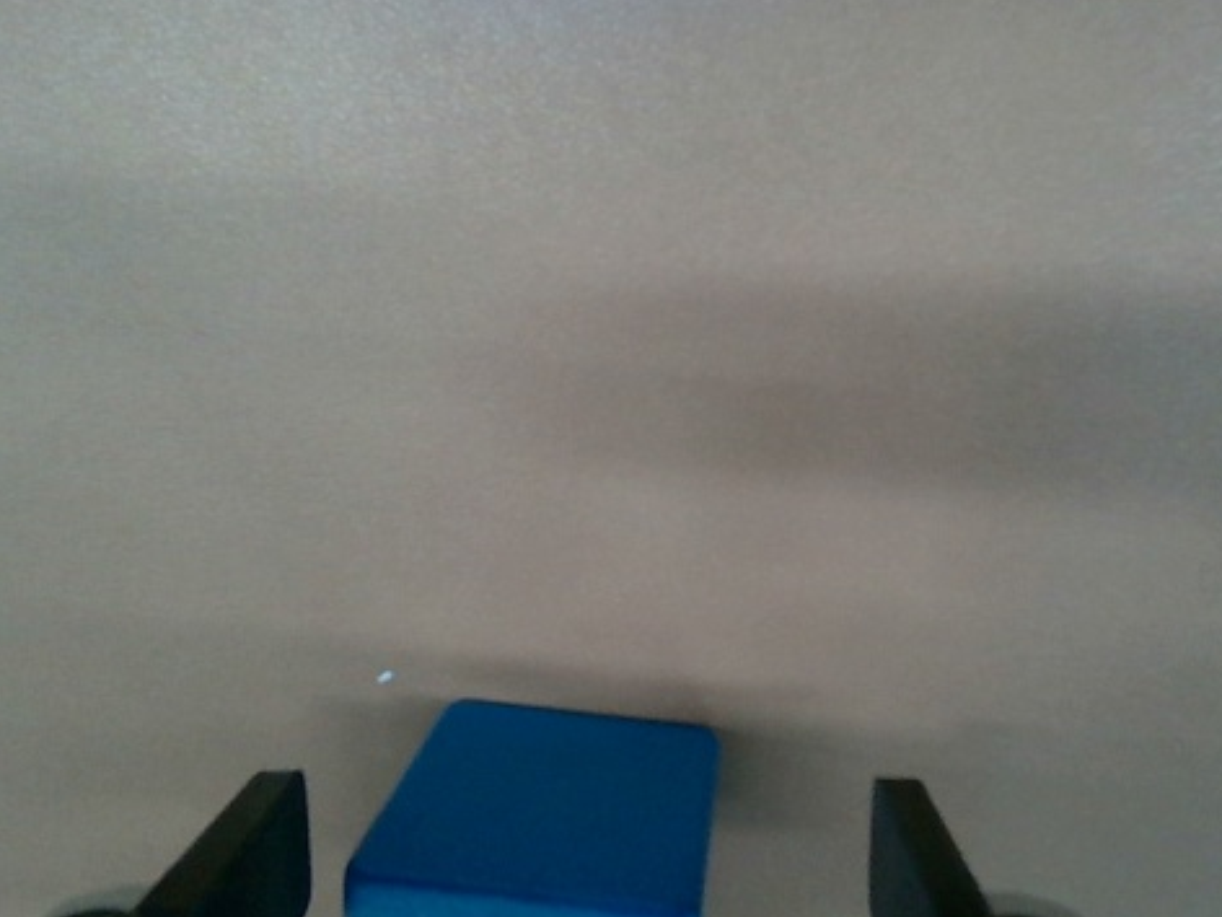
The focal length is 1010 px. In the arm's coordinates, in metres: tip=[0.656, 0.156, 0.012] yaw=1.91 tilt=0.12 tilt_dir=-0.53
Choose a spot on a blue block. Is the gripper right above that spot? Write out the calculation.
Blue block: at (537, 850)
Going straight down, the gripper lands at: (600, 806)
Offset right in the picture ≈ -0.005 m
Offset up in the picture ≈ 0.008 m (measured in the arm's xy plane; from this camera angle, the point appears below the landing spot)
Picture right, in the arm's axes = (cos(yaw), sin(yaw)) = (cos(1.91), sin(1.91)) = (-0.333, 0.943)
Picture up, in the arm's axes = (-sin(yaw), cos(yaw)) = (-0.943, -0.333)
Move = offset right · picture right + offset up · picture up = -0.005 · (-0.333, 0.943) + 0.008 · (-0.943, -0.333) = (-0.006, -0.007) m
Target = tip + move = (0.656, 0.156) + (-0.006, -0.007) = (0.650, 0.149) m
Distance to move = √((-0.006)² + (-0.007)²) = 0.009 m
Lined up (within 0.02 m)? 0.009 < 0.02, so yes
